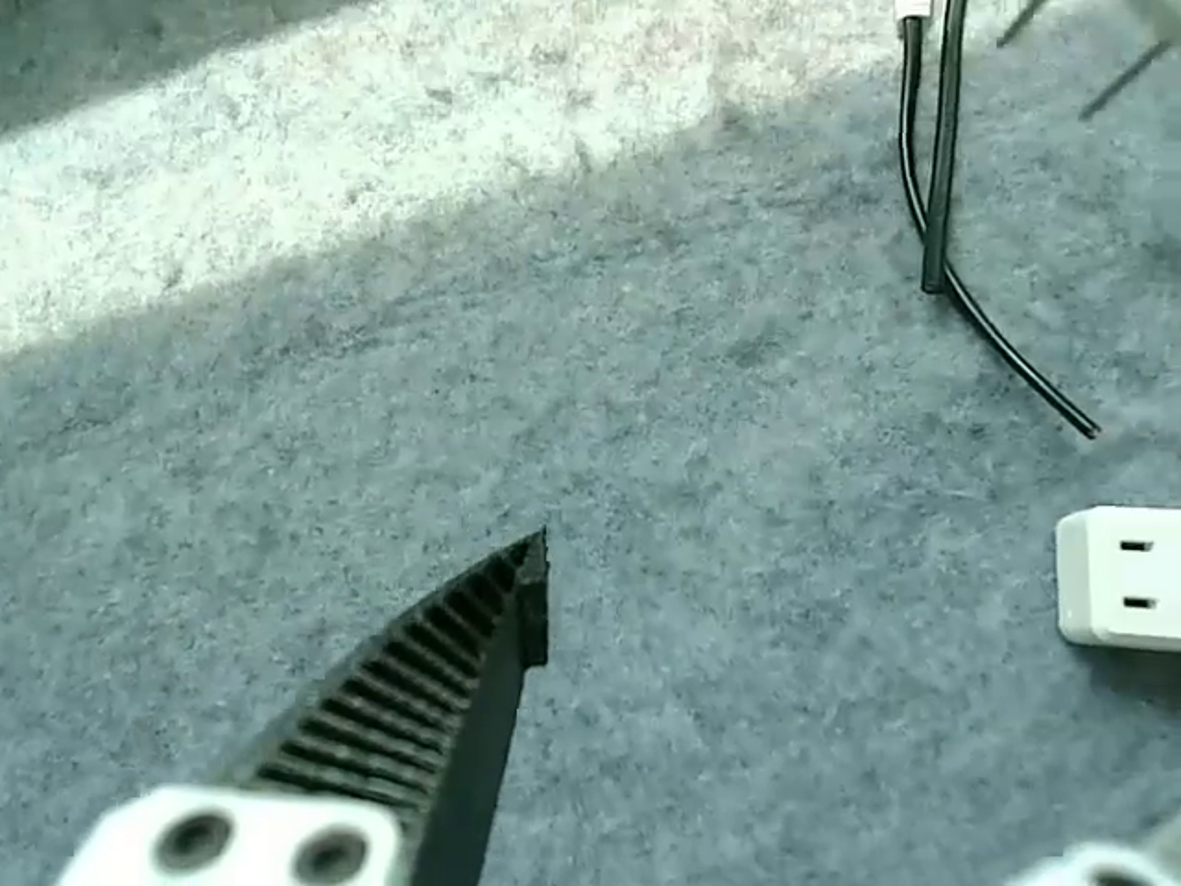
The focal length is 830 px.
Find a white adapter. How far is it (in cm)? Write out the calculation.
Pixel: (1117, 552)
Opposite edges: (1118, 508), (1118, 645)
Size in pixels = 645 − 508 = 137 px
True size ≈ 2.9 cm
Distance = focal length × true size / size in pixels = 830 × 2.9 / 137 = 17.6 cm
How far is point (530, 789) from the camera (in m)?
0.201
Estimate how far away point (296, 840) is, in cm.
7.1
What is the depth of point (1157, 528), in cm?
17.9
